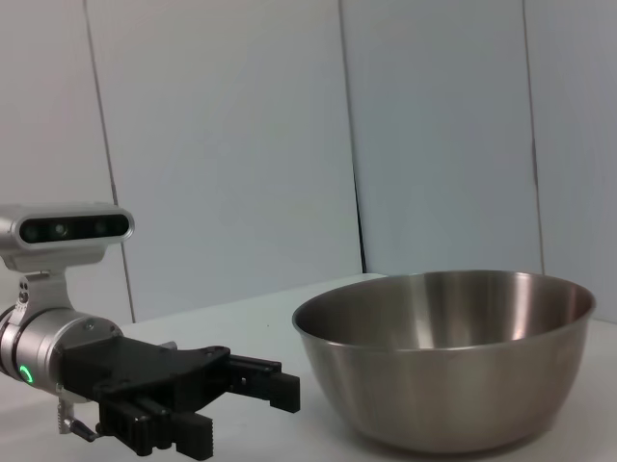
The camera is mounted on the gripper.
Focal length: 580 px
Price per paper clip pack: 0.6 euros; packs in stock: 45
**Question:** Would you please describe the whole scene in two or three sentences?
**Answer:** A silver robot wrist with a camera on top and a black two-jaw gripper reaches in from the left over a white surface. A brushed metal bowl sits on the right. Plain pale panels with thin dark seams form the background.

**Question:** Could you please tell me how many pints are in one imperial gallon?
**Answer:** 8 pints

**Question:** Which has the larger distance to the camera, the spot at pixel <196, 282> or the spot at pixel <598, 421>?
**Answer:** The spot at pixel <196, 282>.

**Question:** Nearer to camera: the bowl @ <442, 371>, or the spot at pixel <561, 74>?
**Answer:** The bowl @ <442, 371>.

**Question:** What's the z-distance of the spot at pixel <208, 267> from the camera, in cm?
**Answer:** Maybe 92.5 centimetres.

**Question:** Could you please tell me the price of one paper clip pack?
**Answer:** 0.6 euros

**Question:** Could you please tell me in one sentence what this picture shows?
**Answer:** A robot gripper with black jaws and a camera mounted on it is next to a shiny metal bowl on a white surface.

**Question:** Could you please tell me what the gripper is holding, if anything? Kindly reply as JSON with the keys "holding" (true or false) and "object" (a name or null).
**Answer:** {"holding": false, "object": null}

